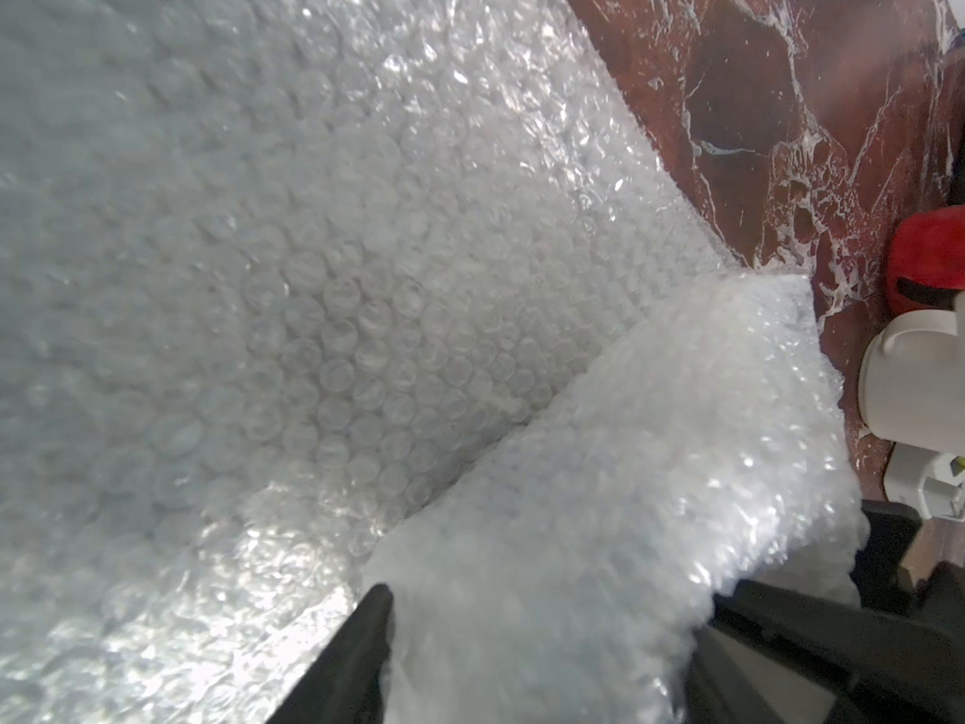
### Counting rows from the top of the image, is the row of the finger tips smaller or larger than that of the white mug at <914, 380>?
larger

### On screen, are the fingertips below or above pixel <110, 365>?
below

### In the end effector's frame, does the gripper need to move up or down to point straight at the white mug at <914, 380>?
down

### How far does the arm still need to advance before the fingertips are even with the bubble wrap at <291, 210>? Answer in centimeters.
about 5.4 cm

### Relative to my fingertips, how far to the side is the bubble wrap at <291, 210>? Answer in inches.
left by 2.3 in

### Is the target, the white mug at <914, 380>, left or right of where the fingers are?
right

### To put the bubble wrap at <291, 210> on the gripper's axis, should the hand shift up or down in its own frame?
up

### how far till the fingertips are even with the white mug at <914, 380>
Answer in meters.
about 0.194 m

